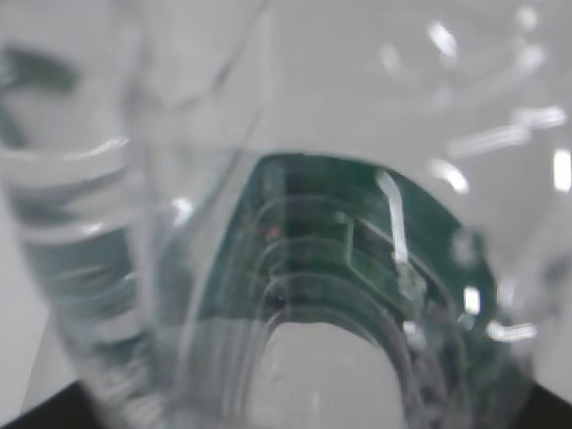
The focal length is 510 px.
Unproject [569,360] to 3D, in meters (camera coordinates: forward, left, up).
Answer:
(0.363, -0.201, -0.104)

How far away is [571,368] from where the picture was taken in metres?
0.36

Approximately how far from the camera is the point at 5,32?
326 mm

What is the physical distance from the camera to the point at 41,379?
1.526 feet

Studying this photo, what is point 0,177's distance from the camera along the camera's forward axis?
0.39 meters

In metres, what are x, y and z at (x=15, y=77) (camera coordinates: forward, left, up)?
(0.330, 0.172, 0.087)

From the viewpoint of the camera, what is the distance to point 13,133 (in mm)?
337

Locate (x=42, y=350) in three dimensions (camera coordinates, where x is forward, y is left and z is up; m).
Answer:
(0.470, 0.218, -0.121)

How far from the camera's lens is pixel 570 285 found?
373 millimetres

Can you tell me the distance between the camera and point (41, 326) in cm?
46.5

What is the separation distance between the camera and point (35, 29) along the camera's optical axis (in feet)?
1.07

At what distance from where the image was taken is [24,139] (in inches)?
13.20
